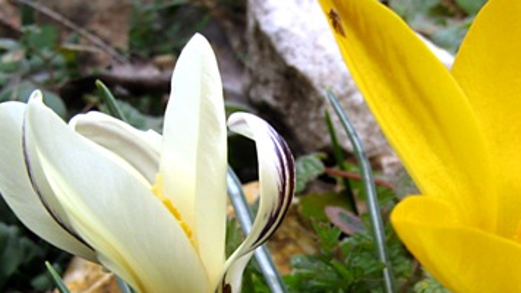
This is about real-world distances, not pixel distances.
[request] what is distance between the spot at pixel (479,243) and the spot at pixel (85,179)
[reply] 0.05 m
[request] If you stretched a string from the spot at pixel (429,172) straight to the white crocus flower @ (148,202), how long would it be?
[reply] 0.03 m
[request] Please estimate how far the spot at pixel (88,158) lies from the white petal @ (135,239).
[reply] 0.01 m
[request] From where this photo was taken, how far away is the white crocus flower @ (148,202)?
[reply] 0.15 m
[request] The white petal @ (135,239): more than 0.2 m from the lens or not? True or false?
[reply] False
